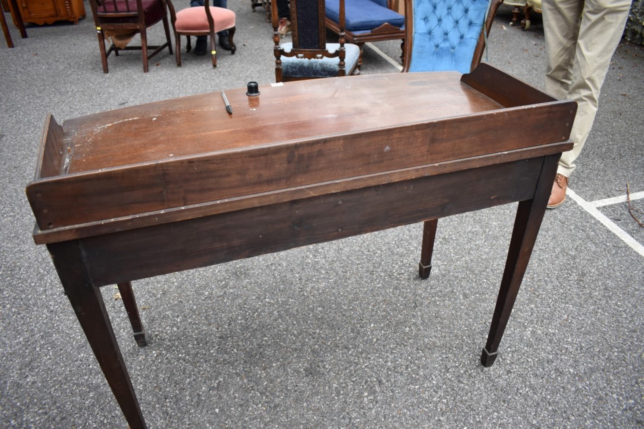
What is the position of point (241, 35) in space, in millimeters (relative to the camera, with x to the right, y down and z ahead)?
(-1056, -2362, 6188)

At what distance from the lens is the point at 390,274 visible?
2.39 meters

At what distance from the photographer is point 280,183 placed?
1.18m

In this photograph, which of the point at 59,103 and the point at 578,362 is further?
the point at 59,103

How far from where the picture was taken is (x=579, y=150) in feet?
9.66

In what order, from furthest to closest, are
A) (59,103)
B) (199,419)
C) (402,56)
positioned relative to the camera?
(402,56)
(59,103)
(199,419)

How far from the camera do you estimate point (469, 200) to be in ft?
4.71

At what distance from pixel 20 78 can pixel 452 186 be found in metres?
5.11

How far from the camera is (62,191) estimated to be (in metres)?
1.01

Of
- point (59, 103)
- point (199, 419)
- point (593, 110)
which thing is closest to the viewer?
point (199, 419)

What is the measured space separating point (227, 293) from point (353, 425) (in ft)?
2.99

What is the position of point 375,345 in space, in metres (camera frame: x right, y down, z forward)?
(0.23, 0.56, 2.01)

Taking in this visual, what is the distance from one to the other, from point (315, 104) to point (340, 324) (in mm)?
997

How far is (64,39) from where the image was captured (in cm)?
604

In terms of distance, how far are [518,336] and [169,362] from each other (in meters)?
1.49

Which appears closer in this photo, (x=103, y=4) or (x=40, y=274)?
(x=40, y=274)

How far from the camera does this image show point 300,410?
1.75 m

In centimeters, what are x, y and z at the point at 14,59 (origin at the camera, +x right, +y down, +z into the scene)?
(-348, -176, 532)

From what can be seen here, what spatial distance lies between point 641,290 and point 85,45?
620 centimetres

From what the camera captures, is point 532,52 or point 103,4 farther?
point 532,52

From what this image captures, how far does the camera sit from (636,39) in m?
5.93

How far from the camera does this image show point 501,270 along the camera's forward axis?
2.43 metres

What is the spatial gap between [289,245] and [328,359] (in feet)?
2.76
